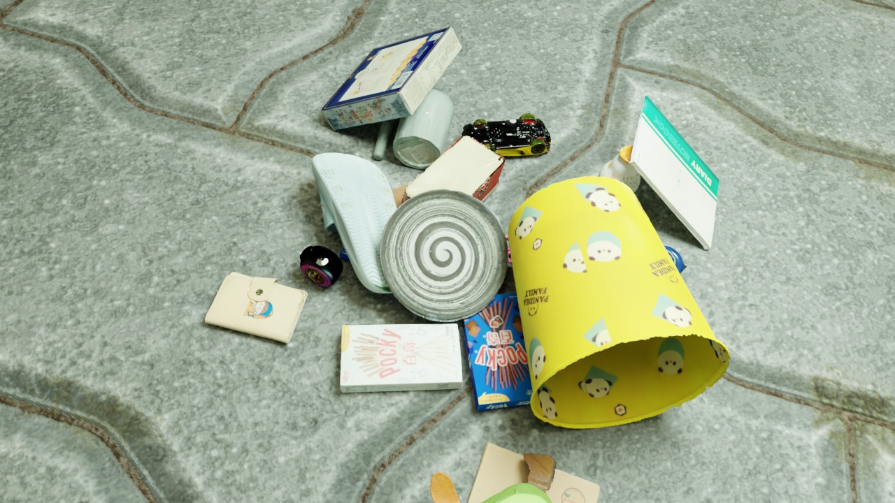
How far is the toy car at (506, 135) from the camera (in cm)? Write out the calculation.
Opposite edges: (462, 135), (548, 131)
Physical span ≈ 14.2 cm
Apparent span = √((548 − 462)² + (135 − 131)²) = 86 px
Focal length ≈ 640 px
Distance = focal length × physical span / apparent span = 640 × 14.2 / 86 = 105.7 cm
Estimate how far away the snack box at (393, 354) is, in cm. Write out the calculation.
Opposite edges: (340, 359), (462, 356)
Physical span ≈ 16.0 cm
Apparent span = √((462 − 340)² + (359 − 356)²) = 122 px
Distance = focal length × physical span / apparent span = 640 × 16.0 / 122 = 83.9 cm
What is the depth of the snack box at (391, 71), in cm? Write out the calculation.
Opposite edges: (332, 129), (453, 30)
Physical span ≈ 25.3 cm
Apparent span = √((453 − 332)² + (129 − 30)²) = 156 px
Distance = focal length × physical span / apparent span = 640 × 25.3 / 156 = 103.8 cm
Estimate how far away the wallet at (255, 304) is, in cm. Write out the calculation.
Opposite edges: (216, 294), (299, 316)
Physical span ≈ 11.7 cm
Apparent span = √((299 − 216)² + (316 − 294)²) = 86 px
Distance = focal length × physical span / apparent span = 640 × 11.7 / 86 = 87.1 cm
